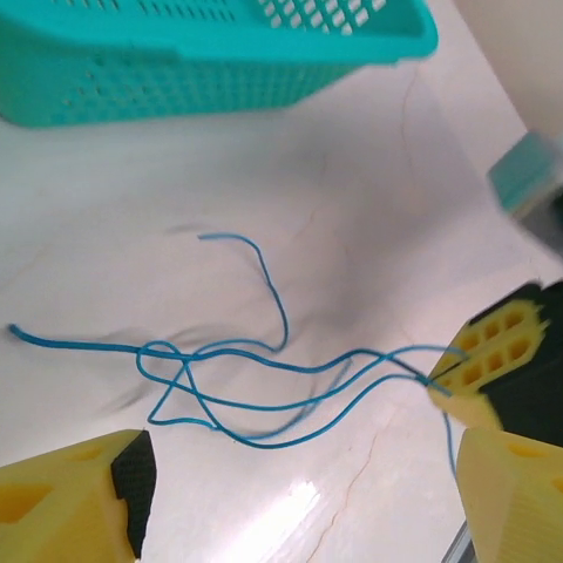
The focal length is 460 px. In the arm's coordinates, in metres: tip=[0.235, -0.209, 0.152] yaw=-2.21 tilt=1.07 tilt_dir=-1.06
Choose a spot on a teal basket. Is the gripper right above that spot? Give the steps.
Teal basket: pixel (55, 61)
Going straight down, the gripper lands at: (115, 486)
Offset right in the image ≈ -0.065 m
Offset up in the image ≈ 0.130 m
Image right, in the arm's axes = (cos(yaw), sin(yaw)) = (cos(-2.21), sin(-2.21)) = (-0.597, -0.803)
Image up, in the arm's axes = (-sin(yaw), cos(yaw)) = (0.803, -0.597)
Move = offset right × image right + offset up × image up = -0.065 × (-0.597, -0.803) + 0.130 × (0.803, -0.597) = (0.143, -0.025) m
Target = tip + move = (0.235, -0.209) + (0.143, -0.025) = (0.378, -0.234) m
Length of the move = √(0.143² + (-0.025)²) = 0.145 m
Lined up (within 0.02 m)? 0.145 ≥ 0.02, so no
